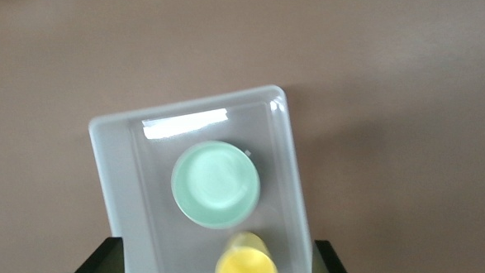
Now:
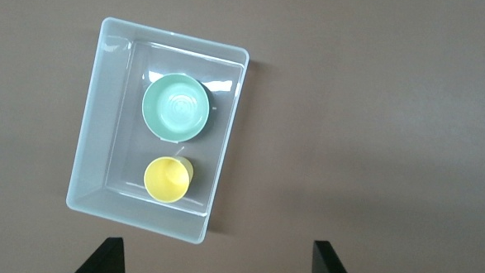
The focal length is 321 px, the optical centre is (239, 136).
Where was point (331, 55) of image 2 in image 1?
[362, 43]
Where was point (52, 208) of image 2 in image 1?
out of view
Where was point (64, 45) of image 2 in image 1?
[53, 168]
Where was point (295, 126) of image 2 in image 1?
[357, 141]
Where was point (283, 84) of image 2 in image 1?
[323, 100]
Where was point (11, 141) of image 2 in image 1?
out of view
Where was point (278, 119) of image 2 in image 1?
[334, 142]
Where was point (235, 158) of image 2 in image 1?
[304, 207]
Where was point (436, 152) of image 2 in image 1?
out of view
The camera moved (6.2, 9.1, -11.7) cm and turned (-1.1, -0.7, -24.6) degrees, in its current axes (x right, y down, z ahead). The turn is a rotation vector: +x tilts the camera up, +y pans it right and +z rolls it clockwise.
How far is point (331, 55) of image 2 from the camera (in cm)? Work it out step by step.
In image 1: (362, 43)
Lens distortion: small
Without the rotation = (362, 43) rotated by (1.1, 0.7, 24.6) degrees = (396, 97)
Shift in x = 396 - 331 = 65 px
Pixels from centre = 396 - 239 = 157 px
Depth = (focal length × move right - pixels from centre × move ahead) / shift = (321 × 6.2 - 157 × (-11.7)) / 65 = (1990.2 - (-1836.9)) / 65 = 3827.1 / 65 = 58.9 cm
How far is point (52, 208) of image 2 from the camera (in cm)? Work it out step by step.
In image 1: out of view, so can't triangulate
Estimated depth ≈ 64.0 cm
